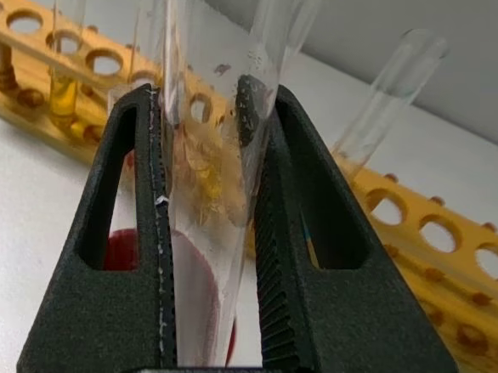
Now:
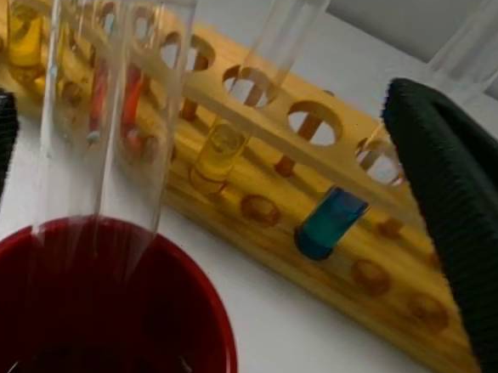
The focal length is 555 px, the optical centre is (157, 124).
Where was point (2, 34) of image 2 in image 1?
[44, 90]
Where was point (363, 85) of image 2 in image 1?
[330, 113]
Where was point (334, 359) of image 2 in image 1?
hidden
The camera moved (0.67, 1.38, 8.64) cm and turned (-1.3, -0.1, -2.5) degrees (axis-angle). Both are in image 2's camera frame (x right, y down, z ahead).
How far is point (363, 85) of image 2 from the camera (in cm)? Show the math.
Match in image 1: (330, 113)
Lens distortion: small
Corrected for the turn = (330, 113) rotated by (1.3, 0.1, 2.5) degrees = (332, 108)
Parallax in x = 332 − 363 = -31 px
Pixels from centre = 332 − 157 = 175 px
Depth = (focal length × move right − pixels from centre × move ahead) ÷ parallax = (555 × 0.67 − 175 × 8.64) ÷ (-31) = (371.85 − 1512) ÷ (-31) = -1140.15 ÷ (-31) = 36.8 cm
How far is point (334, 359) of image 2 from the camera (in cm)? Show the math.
Match in image 1: hidden, so can't triangulate
Estimated depth ≈ 24.8 cm
